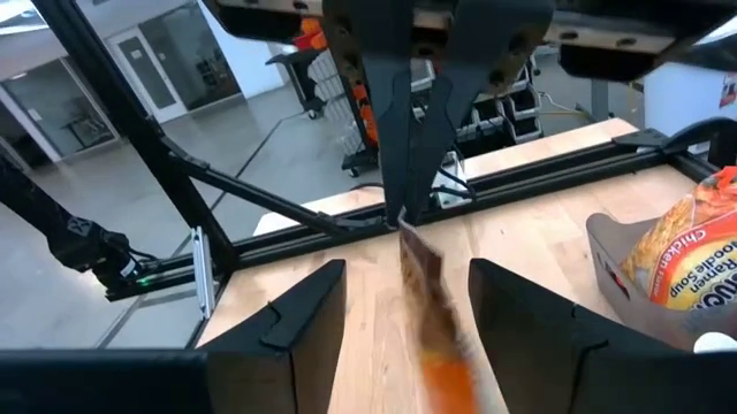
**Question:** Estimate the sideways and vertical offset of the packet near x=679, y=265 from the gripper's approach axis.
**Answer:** 25.5 centimeters right; 10.1 centimeters down

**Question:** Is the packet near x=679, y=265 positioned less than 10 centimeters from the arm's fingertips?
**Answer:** no

